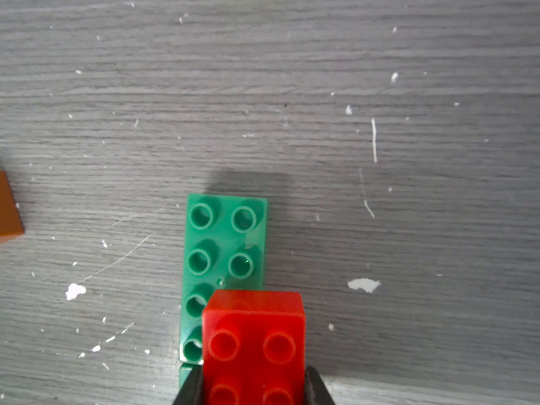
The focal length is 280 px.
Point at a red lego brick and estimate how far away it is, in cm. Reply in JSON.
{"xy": [252, 324], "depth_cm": 8.2}
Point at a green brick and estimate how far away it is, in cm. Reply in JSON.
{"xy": [225, 223], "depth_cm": 10.0}
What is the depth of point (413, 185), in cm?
10.7
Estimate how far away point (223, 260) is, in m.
0.100
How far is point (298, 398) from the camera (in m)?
0.082
